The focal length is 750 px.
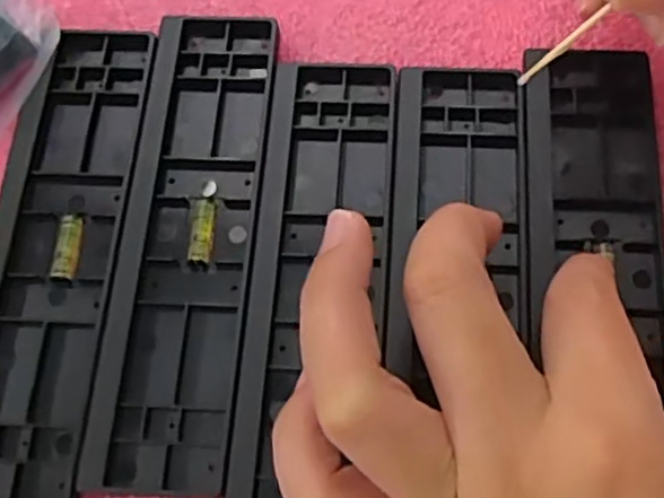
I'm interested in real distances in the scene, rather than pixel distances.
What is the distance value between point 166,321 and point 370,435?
105 millimetres

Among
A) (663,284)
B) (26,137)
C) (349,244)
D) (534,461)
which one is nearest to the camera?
(534,461)

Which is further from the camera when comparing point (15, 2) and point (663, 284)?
point (15, 2)

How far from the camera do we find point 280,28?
272 mm

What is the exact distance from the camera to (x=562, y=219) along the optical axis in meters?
0.237

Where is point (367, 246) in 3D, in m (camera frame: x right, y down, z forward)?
(0.009, -0.001, 0.176)

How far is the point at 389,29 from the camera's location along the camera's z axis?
10.56 inches

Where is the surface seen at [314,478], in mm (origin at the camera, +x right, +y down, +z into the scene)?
(-4, 52, 173)

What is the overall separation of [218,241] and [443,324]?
103 mm

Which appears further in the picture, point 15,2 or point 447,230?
point 15,2

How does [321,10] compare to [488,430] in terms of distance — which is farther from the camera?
[321,10]

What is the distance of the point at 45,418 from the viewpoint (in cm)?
23.1

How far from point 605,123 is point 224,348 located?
0.147 m

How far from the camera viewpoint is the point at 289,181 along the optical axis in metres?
0.248

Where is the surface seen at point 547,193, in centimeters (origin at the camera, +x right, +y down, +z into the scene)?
(7.0, -1.8, 23.9)

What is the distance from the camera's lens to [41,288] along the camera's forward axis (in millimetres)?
244

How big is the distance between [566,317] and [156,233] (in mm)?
134

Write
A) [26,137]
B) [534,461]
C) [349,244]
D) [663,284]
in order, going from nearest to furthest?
[534,461]
[349,244]
[663,284]
[26,137]

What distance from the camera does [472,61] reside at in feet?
0.858

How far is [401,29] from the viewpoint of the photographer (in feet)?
0.879

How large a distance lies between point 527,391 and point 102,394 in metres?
0.133

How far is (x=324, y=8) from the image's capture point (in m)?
0.274

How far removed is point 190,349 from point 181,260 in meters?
0.029
